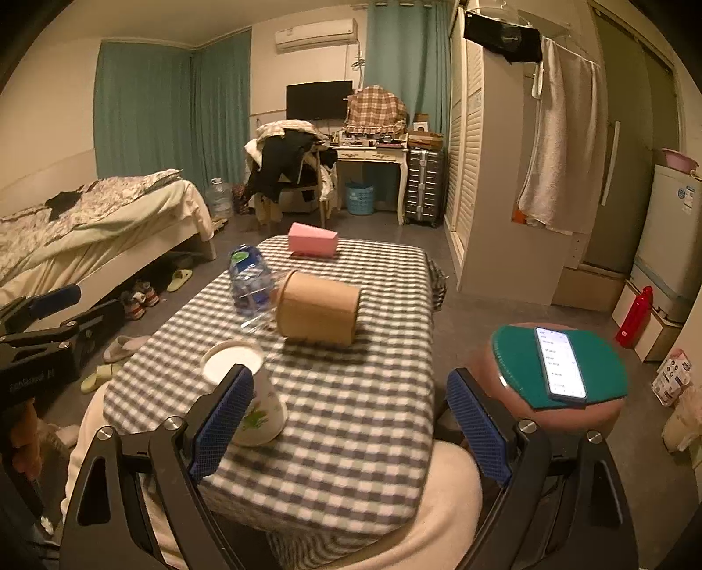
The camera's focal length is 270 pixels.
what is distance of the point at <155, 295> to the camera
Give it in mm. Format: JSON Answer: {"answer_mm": 1240}
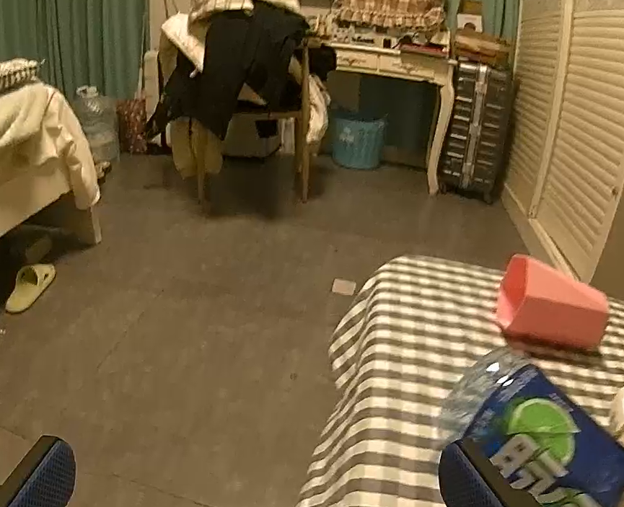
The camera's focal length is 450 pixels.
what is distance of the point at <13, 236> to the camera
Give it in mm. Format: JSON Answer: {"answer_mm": 1345}
